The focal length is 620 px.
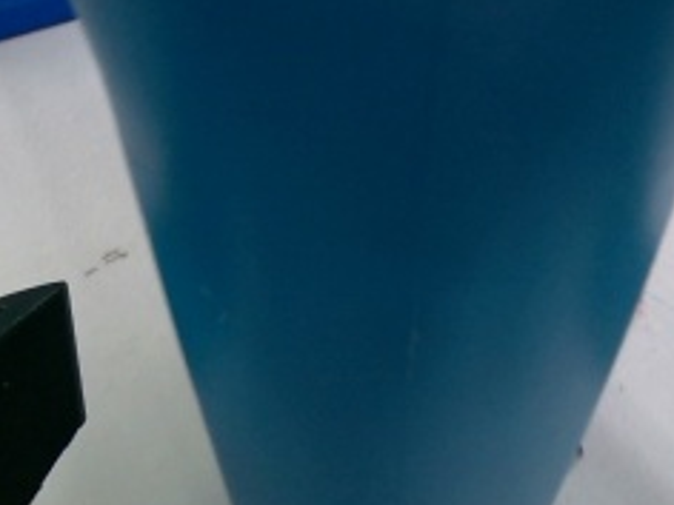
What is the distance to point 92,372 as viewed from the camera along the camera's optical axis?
0.19 meters

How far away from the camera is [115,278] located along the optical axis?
214mm

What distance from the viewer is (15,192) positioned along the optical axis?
0.25 m

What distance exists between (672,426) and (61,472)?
166 millimetres

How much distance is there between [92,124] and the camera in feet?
0.92

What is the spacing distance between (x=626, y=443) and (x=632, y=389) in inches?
0.71

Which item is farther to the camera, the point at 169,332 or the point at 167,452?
the point at 169,332

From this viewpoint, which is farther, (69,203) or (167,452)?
(69,203)

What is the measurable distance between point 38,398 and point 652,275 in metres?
0.19

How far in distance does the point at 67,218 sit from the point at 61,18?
173mm

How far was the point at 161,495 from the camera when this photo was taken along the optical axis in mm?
159

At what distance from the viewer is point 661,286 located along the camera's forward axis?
20.5 cm

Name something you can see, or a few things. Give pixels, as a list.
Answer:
- bottle (418, 255)

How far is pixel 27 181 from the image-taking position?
0.25 meters

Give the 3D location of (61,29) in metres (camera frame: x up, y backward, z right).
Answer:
(0.124, -0.345, -0.154)

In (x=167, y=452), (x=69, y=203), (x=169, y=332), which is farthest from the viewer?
(x=69, y=203)

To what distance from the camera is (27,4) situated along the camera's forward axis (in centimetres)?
33.4

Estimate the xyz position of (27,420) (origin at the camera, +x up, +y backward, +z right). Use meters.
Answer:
(-0.022, -0.078, -0.040)
